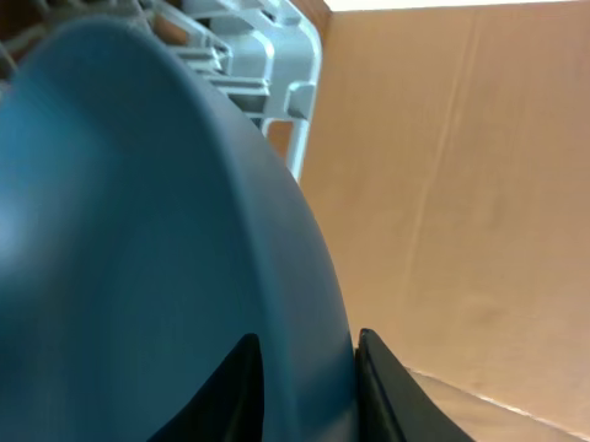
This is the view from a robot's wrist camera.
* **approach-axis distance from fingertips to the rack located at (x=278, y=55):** 28 centimetres
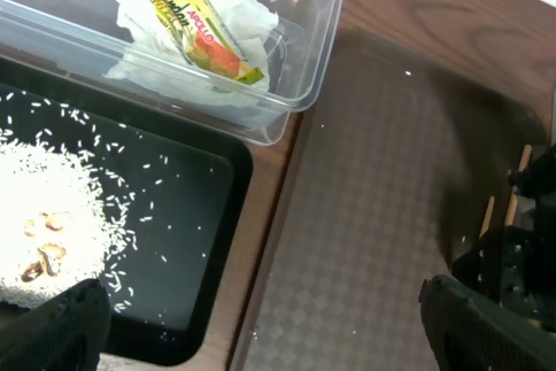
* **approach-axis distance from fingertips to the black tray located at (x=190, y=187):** 23 centimetres
